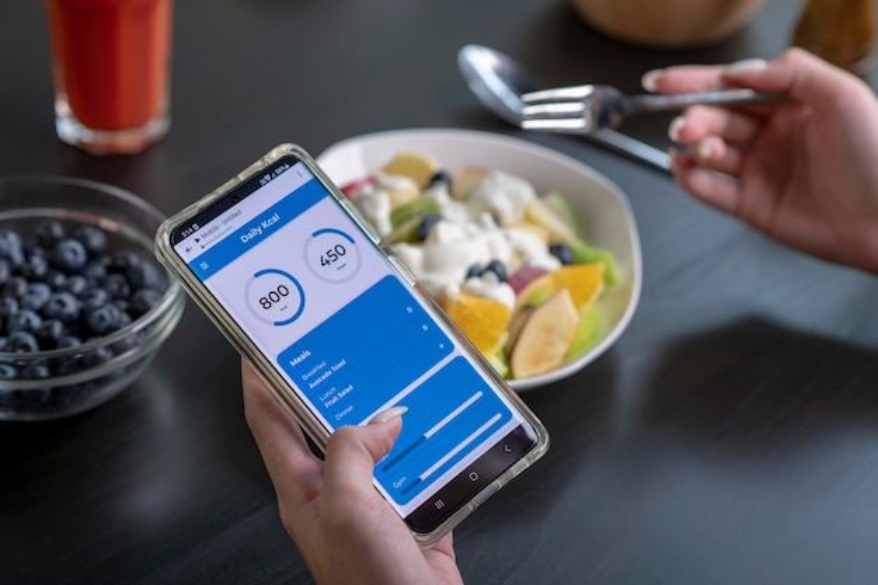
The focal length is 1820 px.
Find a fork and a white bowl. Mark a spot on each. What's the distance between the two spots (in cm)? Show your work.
Fork: at (615, 107), depth ~ 100.3 cm
White bowl: at (544, 177), depth ~ 95.9 cm
Difference across the image ~ 5.8 cm
Depth difference = 100.3 - 95.9 = 4.4 cm
Total distance = sqrt(difference across the image**2 + depth difference**2) = sqrt(5.8**2 + 4.4**2) = 7.3 cm
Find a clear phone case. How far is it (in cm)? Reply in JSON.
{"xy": [274, 372], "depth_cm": 73.5}
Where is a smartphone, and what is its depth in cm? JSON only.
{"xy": [349, 335], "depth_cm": 74.4}
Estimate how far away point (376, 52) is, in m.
1.066
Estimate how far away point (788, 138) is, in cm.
96.8
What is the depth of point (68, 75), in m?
0.954
